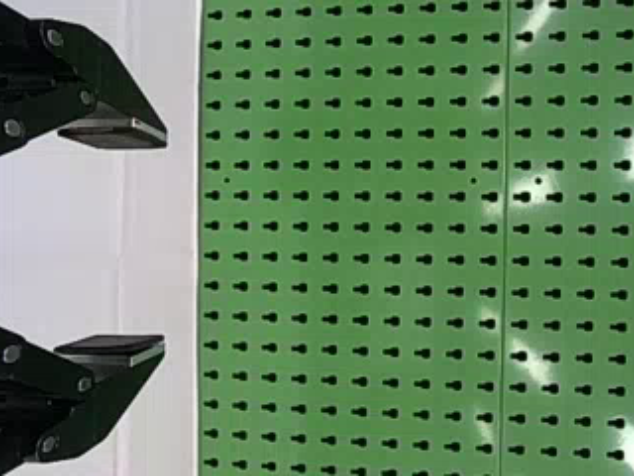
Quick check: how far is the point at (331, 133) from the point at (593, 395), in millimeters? 572 mm
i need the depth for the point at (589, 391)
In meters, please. 0.61 m
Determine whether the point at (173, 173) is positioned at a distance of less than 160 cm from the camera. yes
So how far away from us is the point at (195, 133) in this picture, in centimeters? 72 cm
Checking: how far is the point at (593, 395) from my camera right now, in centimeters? 60 cm
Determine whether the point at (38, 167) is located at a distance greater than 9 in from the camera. yes
